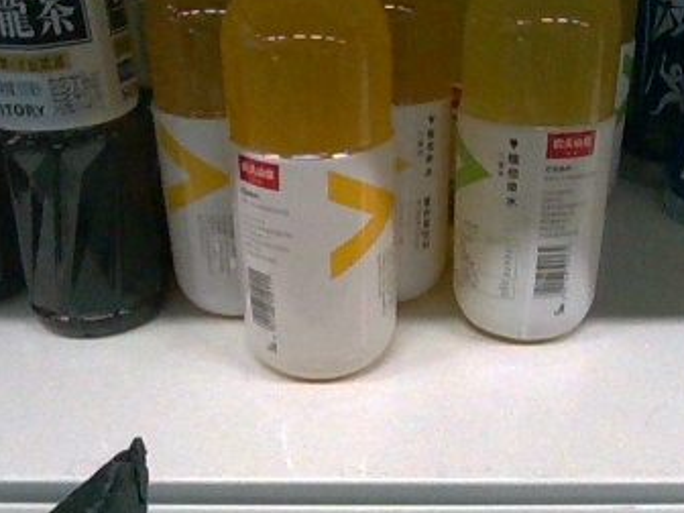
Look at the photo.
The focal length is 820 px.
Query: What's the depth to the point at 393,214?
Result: 36.3cm, roughly.
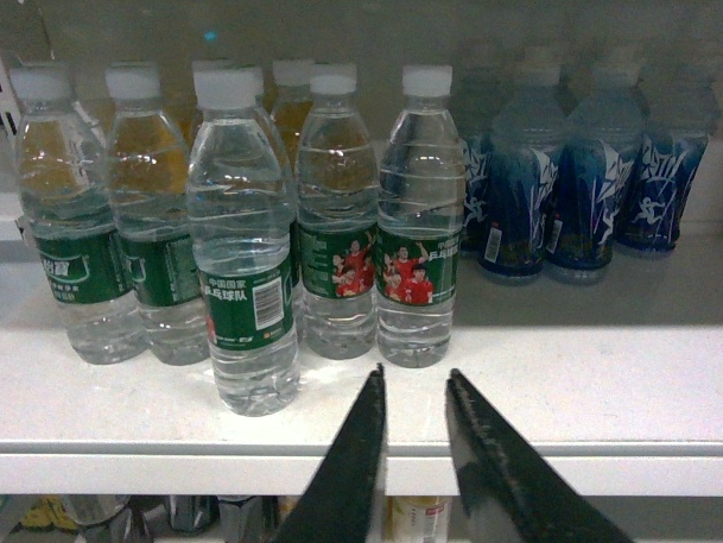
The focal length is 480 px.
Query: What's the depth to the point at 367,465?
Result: 7.2cm, roughly.
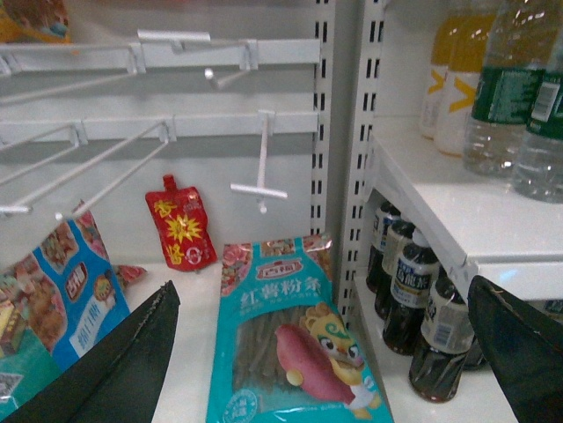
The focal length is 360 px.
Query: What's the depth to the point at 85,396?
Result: 6.2cm, roughly.
